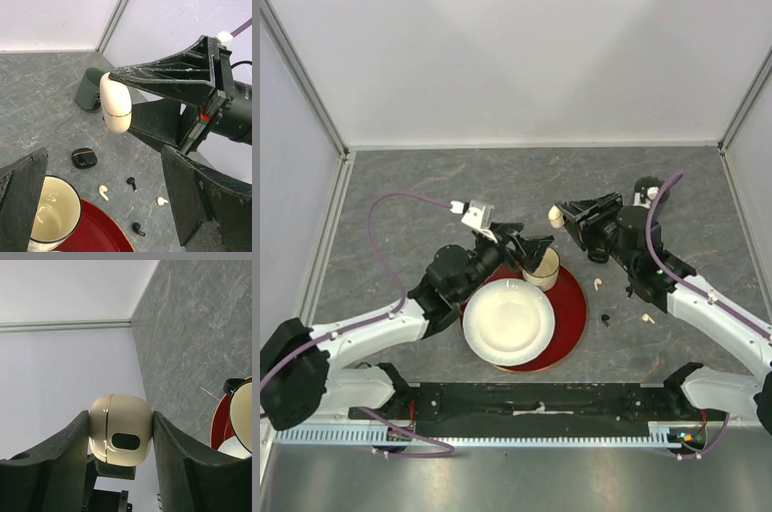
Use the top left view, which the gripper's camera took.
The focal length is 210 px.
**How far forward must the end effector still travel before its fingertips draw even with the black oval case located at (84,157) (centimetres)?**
approx. 14.0 centimetres

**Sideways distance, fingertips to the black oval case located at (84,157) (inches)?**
left 1.8 inches

